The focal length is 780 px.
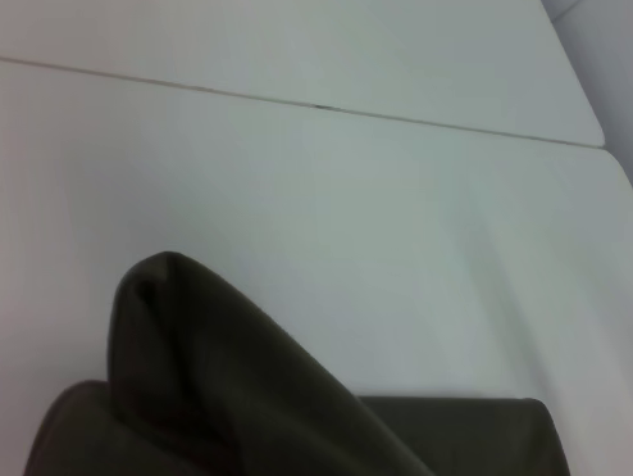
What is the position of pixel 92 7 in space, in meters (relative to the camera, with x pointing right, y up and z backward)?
(-0.134, 0.138, -0.470)

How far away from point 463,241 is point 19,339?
1.192 feet

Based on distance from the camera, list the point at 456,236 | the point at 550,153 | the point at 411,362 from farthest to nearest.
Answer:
the point at 550,153 > the point at 456,236 > the point at 411,362

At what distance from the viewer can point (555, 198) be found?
751 millimetres

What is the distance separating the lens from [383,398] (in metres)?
0.469

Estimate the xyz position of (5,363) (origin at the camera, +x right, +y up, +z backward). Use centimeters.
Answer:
(-13.4, -5.4, -34.3)

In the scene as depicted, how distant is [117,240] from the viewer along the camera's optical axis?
40.7 centimetres

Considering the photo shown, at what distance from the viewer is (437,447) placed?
46.8 centimetres

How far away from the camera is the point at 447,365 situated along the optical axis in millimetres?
533

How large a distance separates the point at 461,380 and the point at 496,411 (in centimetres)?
3.2

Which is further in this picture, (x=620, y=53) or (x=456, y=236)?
(x=620, y=53)

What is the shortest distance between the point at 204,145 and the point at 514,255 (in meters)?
0.301

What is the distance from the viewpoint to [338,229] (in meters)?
0.525

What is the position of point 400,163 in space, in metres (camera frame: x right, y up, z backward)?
(0.065, 0.058, -0.607)

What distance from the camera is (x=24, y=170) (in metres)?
0.391

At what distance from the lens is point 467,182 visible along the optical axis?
658mm

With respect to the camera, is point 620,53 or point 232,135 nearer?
point 232,135

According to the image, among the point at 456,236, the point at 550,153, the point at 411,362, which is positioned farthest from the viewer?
the point at 550,153

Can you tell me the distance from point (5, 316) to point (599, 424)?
462 mm

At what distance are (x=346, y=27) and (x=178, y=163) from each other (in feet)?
0.826

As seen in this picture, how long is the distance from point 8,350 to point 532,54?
0.695 m

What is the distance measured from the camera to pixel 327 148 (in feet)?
1.827

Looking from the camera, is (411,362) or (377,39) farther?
(377,39)
